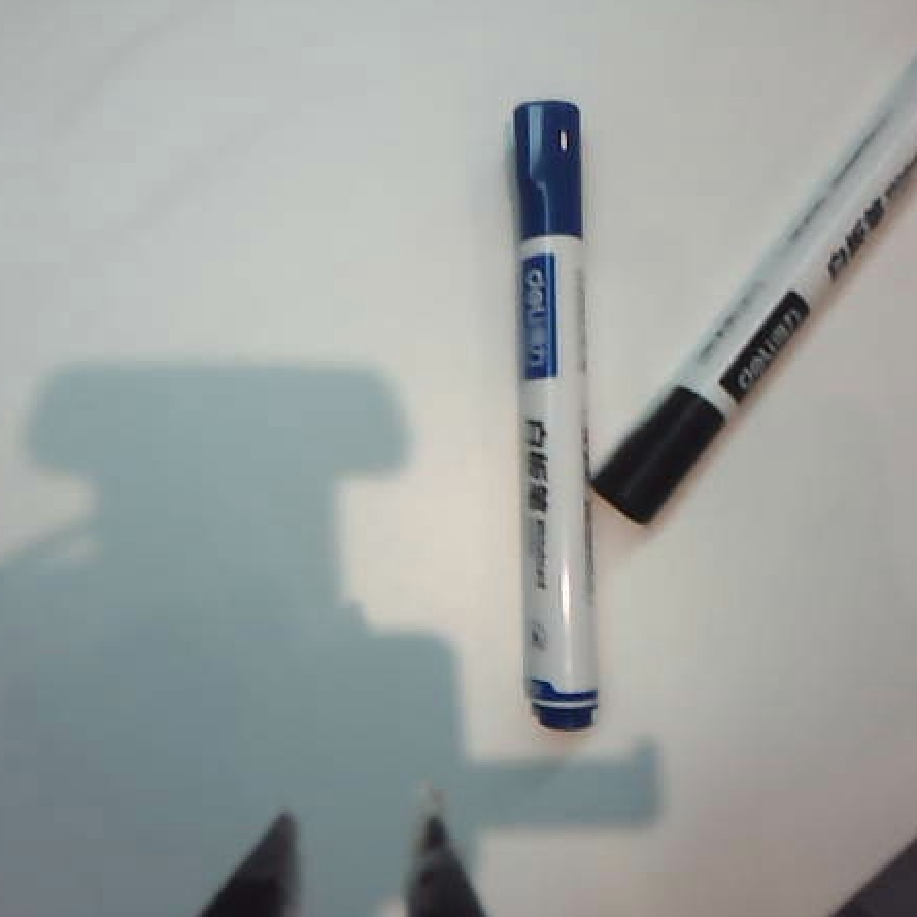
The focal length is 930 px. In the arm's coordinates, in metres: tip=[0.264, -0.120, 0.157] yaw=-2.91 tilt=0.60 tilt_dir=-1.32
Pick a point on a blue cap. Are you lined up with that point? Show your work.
Blue cap: at (545, 124)
Going straight down, the gripper lands at: (413, 689)
Offset right in the image ≈ 0.028 m
Offset up in the image ≈ 0.132 m
Image right, in the arm's axes = (cos(yaw), sin(yaw)) = (cos(-2.91), sin(-2.91)) = (-0.973, -0.230)
Image up, in the arm's axes = (-sin(yaw), cos(yaw)) = (0.230, -0.973)
Move = offset right × image right + offset up × image up = 0.028 × (-0.973, -0.230) + 0.132 × (0.230, -0.973) = (0.003, -0.135) m
Goal = tip + move = (0.264, -0.120) + (0.003, -0.135) = (0.267, -0.255) m
Length of the move = √(0.003² + (-0.135)²) = 0.135 m
Lined up (within 0.02 m)? 0.135 ≥ 0.02, so no
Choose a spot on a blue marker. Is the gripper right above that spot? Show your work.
Blue marker: at (553, 413)
Going straight down, the gripper lands at: (413, 689)
Offset right in the image ≈ 0.031 m
Offset up in the image ≈ 0.066 m
Image right, in the arm's axes = (cos(yaw), sin(yaw)) = (cos(-2.91), sin(-2.91)) = (-0.973, -0.230)
Image up, in the arm's axes = (-sin(yaw), cos(yaw)) = (0.230, -0.973)
Move = offset right × image right + offset up × image up = 0.031 × (-0.973, -0.230) + 0.066 × (0.230, -0.973) = (-0.015, -0.071) m
Goal = tip + move = (0.264, -0.120) + (-0.015, -0.071) = (0.249, -0.191) m
Length of the move = √((-0.015)² + (-0.071)²) = 0.073 m
Lined up (within 0.02 m)? 0.073 ≥ 0.02, so no
